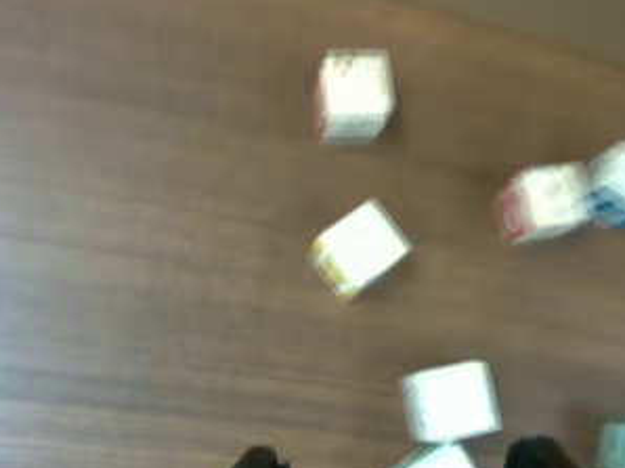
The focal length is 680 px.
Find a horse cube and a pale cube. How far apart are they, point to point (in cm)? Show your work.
Horse cube: at (544, 196), depth ≈ 33.8 cm
Pale cube: at (451, 406), depth ≈ 29.6 cm
Difference across the image ≈ 10.5 cm
Depth difference = 33.8 - 29.6 = 4.2 cm
Straight-line distance = √(difference across the image² + depth difference²) = √(10.5² + 4.2²) = 11.3 cm
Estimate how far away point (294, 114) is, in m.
0.35
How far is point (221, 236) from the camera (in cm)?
32.3
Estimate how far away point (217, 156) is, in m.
0.33
